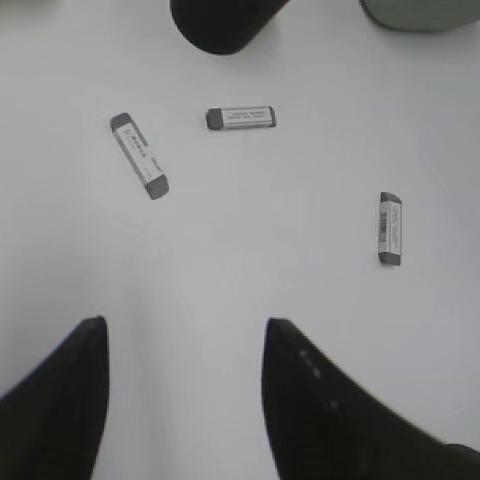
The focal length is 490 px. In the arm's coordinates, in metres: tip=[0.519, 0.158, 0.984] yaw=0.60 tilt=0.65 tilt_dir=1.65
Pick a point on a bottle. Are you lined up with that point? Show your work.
Bottle: pixel (405, 17)
Where the gripper would land if it went straight down: (61, 327)
Gap right in the picture ≈ 0.291 m
Gap up in the picture ≈ 0.277 m
Picture right, in the arm's axes = (cos(yaw), sin(yaw)) = (cos(0.60), sin(0.60)) = (0.825, 0.565)
Picture up, in the arm's axes = (-sin(yaw), cos(yaw)) = (-0.565, 0.825)
Move = gap right · picture right + gap up · picture up = 0.291 · (0.825, 0.565) + 0.277 · (-0.565, 0.825) = (0.084, 0.393) m
New position = tip + move = (0.519, 0.158) + (0.084, 0.393) = (0.603, 0.551) m
Distance to move = √(0.084² + 0.393²) = 0.402 m
Lined up (within 0.02 m)? 0.402 ≥ 0.02, so no
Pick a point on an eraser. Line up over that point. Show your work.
Eraser: pixel (131, 140)
Where the gripper would land if it went straight down: (61, 327)
Gap right in the picture ≈ 0.041 m
Gap up in the picture ≈ 0.131 m
Picture right, in the arm's axes = (cos(yaw), sin(yaw)) = (cos(0.60), sin(0.60)) = (0.825, 0.565)
Picture up, in the arm's axes = (-sin(yaw), cos(yaw)) = (-0.565, 0.825)
Move = gap right · picture right + gap up · picture up = 0.041 · (0.825, 0.565) + 0.131 · (-0.565, 0.825) = (-0.040, 0.131) m
New position = tip + move = (0.519, 0.158) + (-0.040, 0.131) = (0.479, 0.289) m
Distance to move = √((-0.040)² + 0.131²) = 0.137 m
Lined up already (within 0.02 m)? 0.137 ≥ 0.02, so no
